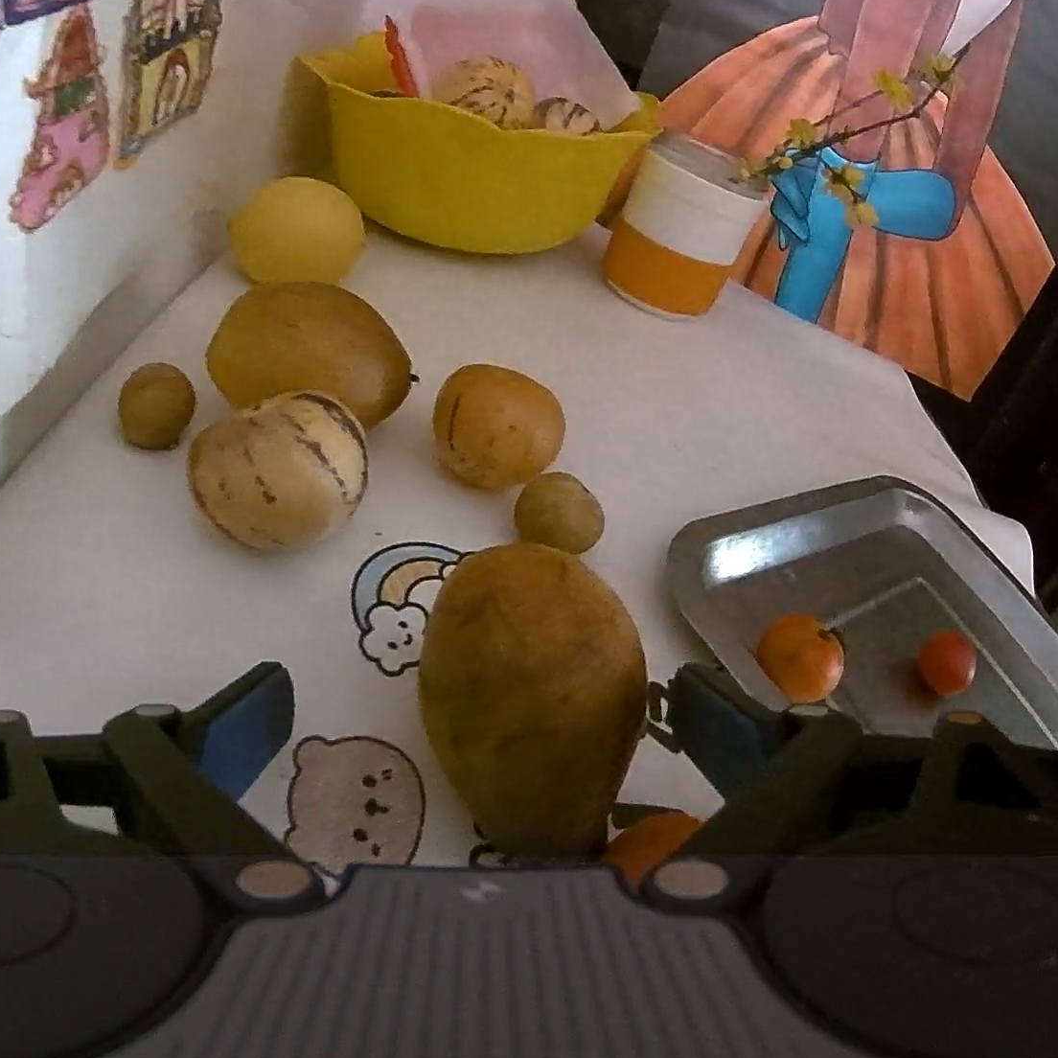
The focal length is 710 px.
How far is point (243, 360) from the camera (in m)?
0.21
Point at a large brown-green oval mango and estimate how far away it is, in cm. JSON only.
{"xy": [533, 703], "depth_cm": 13.3}
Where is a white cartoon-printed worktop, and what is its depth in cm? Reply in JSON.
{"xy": [92, 603], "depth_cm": 16.8}
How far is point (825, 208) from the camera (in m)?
0.69
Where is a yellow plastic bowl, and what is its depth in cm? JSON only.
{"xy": [476, 172], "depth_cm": 32.9}
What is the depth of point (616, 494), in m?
0.27
